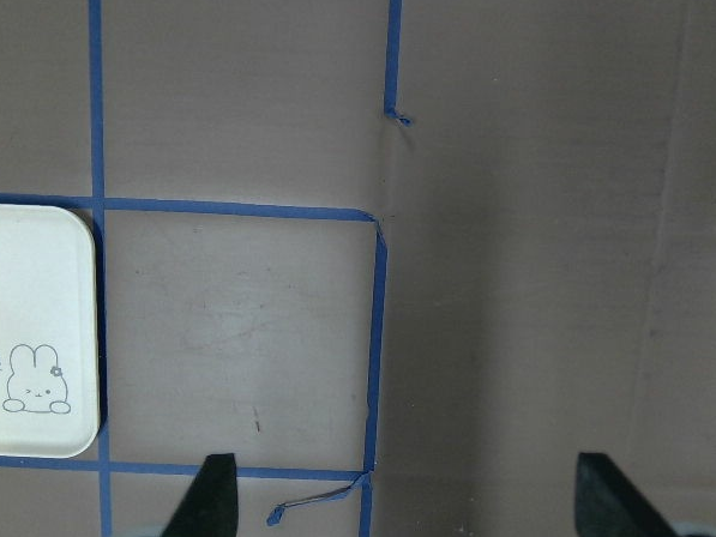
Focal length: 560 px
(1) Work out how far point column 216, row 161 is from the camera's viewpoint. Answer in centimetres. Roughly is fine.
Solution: 47
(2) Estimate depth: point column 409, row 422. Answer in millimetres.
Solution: 503
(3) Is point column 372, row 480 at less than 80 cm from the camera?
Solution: Yes.
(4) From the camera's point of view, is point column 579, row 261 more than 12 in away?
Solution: Yes.
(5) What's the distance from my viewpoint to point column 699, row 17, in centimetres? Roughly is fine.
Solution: 45
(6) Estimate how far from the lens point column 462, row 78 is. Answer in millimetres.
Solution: 454
